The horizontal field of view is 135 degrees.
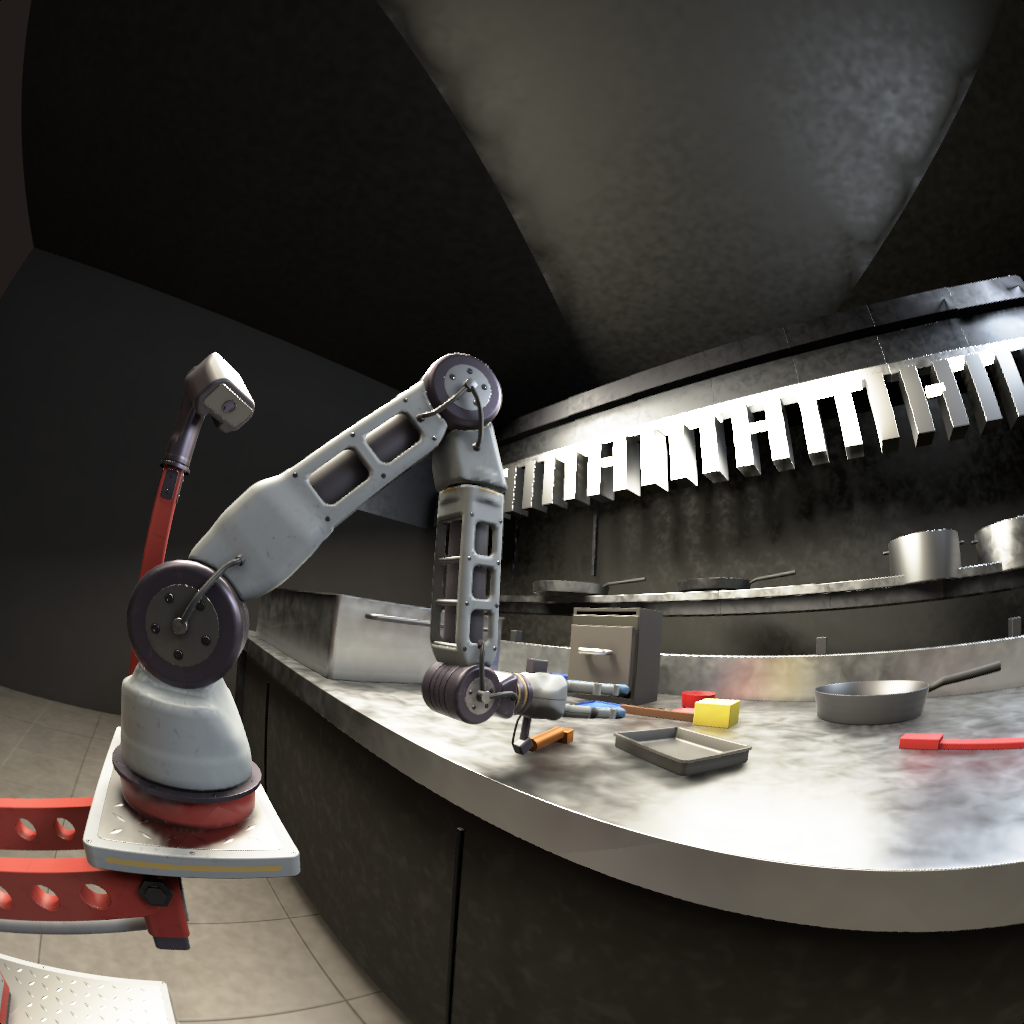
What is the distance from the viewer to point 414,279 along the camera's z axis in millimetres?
2504

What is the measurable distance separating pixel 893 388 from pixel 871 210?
0.991m

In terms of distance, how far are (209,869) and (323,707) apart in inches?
24.36

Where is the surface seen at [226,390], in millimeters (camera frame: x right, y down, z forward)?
(-401, -171, 506)

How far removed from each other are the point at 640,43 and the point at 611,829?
2256 mm

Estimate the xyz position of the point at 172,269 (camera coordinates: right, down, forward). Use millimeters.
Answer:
(-2479, -1771, 2147)

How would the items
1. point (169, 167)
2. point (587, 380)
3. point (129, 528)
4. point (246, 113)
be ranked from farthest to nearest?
point (587, 380)
point (129, 528)
point (169, 167)
point (246, 113)

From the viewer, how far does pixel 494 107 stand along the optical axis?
1332 mm

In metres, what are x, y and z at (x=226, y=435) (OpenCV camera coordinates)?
(-2.148, -0.575, 2.761)

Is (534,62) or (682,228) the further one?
(682,228)

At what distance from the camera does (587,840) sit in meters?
0.337

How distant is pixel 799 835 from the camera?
247 millimetres

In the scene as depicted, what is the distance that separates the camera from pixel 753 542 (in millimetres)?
2414

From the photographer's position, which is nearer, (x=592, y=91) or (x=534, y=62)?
(x=534, y=62)

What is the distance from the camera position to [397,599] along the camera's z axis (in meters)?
3.663

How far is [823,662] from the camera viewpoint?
92.3 centimetres

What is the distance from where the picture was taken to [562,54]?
104.5 centimetres

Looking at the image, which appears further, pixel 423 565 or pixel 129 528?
pixel 423 565

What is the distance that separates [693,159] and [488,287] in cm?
150.9

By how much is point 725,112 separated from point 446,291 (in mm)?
2011

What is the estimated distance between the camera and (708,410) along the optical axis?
7.070 feet

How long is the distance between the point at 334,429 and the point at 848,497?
12.435ft

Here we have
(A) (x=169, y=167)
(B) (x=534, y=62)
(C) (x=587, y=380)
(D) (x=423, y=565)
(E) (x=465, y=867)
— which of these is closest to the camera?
(E) (x=465, y=867)
